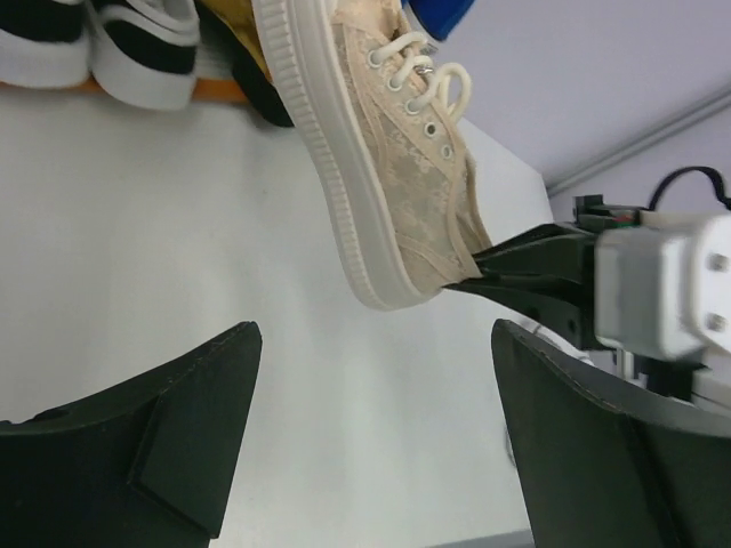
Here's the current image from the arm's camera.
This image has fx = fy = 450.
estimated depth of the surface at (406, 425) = 47.9 centimetres
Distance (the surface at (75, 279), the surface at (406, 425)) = 33.7 centimetres
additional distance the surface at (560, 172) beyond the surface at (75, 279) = 72.0 centimetres
